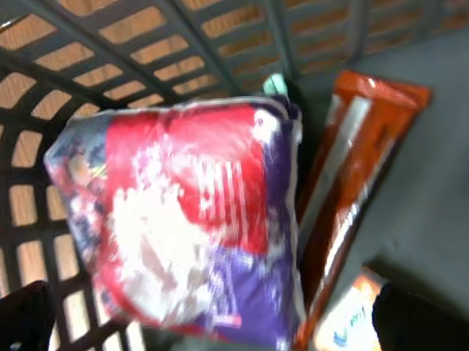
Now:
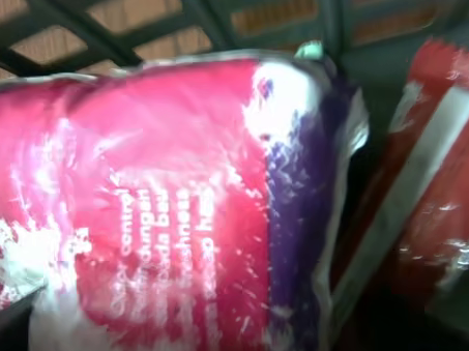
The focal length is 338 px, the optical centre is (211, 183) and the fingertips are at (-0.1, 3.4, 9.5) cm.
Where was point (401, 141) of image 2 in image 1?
[331, 130]
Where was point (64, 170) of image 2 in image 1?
[166, 158]
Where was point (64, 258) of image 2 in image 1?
[166, 200]
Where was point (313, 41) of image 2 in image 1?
[277, 75]
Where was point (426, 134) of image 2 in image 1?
[343, 125]
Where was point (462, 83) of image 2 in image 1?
[361, 94]
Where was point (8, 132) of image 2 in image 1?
[129, 141]
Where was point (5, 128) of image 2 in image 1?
[126, 140]
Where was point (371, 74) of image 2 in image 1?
[313, 89]
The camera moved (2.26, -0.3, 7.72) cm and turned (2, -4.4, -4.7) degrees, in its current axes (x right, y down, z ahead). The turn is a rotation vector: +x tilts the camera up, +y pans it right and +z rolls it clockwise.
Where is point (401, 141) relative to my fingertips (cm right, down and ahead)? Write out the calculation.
In image 1: (331, 130)
Lens distortion: small
Corrected for the turn = (331, 130) rotated by (-2, 4.4, 4.7) degrees = (364, 152)
Disparity in x = 364 - 401 = -37 px
Pixels from centre = 364 - 211 = 153 px
Depth = (focal length · move right - pixels from centre · move ahead) / disparity = (338 · 2.26 - 153 · 7.72) / (-37) = (763.88 - 1181.16) / (-37) = -417.28 / (-37) = 11.3 cm
Right of the camera = (x - centre x) · depth / focal length = (401 - 211) · 11.3 / 338 = 6.4 cm
Down from the camera = (y - centre y) · depth / focal length = (141 - 183) · 11.3 / 338 = -1.4 cm
From the fingertips = (right, down, depth) - fingertips = (6.4, -1.4, 11.3) - (-0.1, 3.4, 9.5) = (6.5, -4.8, 1.8) cm
Between the fingers? no
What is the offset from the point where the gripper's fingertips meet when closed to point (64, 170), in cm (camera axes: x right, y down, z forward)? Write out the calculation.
In image 1: (166, 158)
Lens distortion: small
Corrected for the turn = (166, 158) rotated by (-2, 4.4, 4.7) degrees = (194, 167)
Disparity in x = 194 - 64 = 130 px
Pixels from centre = 194 - 211 = -17 px
Depth = (focal length · move right - pixels from centre · move ahead) / disparity = (338 · 2.26 - (-17) · 7.72) / 130 = (763.88 - (-131.24)) / 130 = 895.12 / 130 = 6.9 cm
Right of the camera = (x - centre x) · depth / focal length = (64 - 211) · 6.9 / 338 = -3.0 cm
Down from the camera = (y - centre y) · depth / focal length = (170 - 183) · 6.9 / 338 = -0.3 cm
From the fingertips = (right, down, depth) - fingertips = (-3.0, -0.3, 6.9) - (-0.1, 3.4, 9.5) = (-2.9, -3.7, -2.6) cm
Between the fingers? no
